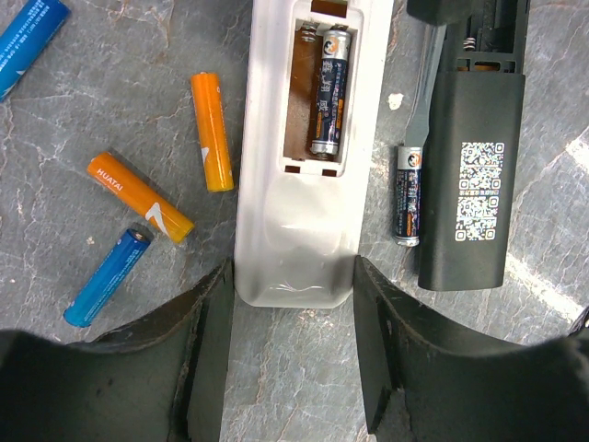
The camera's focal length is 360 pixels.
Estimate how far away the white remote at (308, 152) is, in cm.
13.2
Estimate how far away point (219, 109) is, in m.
0.13
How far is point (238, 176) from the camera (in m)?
0.15
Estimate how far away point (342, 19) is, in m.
0.12
